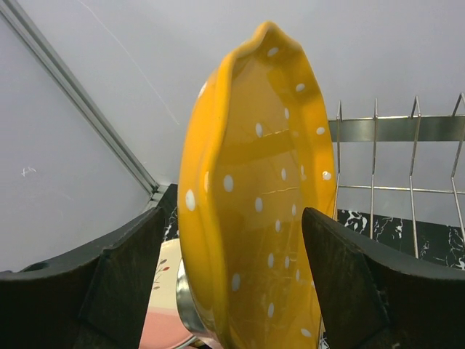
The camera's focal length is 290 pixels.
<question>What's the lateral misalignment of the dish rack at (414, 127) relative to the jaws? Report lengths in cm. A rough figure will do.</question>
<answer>Around 16 cm to the right.</answer>
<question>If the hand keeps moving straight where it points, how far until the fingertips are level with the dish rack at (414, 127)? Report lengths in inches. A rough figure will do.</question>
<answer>About 4 in.</answer>
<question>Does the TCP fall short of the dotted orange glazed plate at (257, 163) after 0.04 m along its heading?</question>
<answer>Nope.</answer>
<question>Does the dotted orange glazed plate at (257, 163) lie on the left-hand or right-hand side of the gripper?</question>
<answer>Right, as far as I can tell.</answer>
